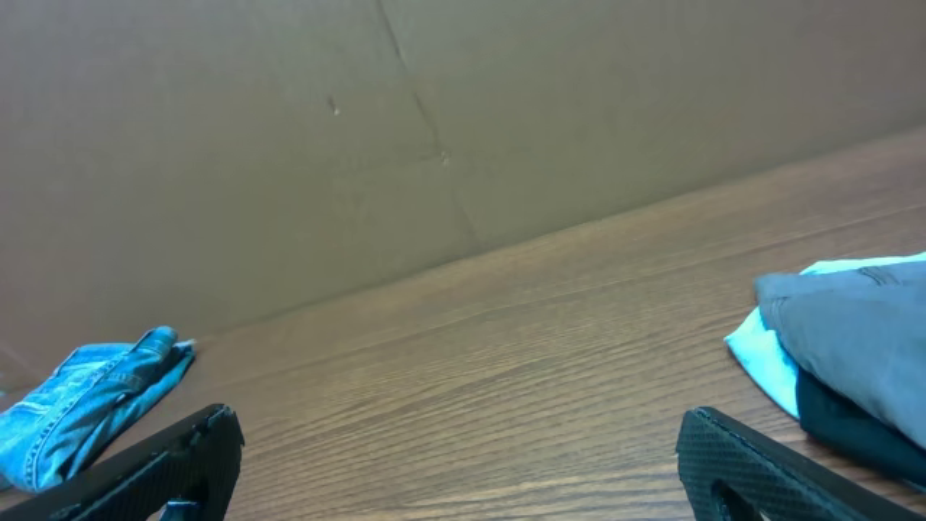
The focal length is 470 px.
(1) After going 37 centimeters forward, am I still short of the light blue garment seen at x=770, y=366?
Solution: no
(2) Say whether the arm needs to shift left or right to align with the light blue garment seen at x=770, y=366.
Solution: right
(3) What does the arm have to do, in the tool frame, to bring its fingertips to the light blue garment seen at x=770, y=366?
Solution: right 20.0 centimeters / down 11.7 centimeters / forward 17.4 centimeters
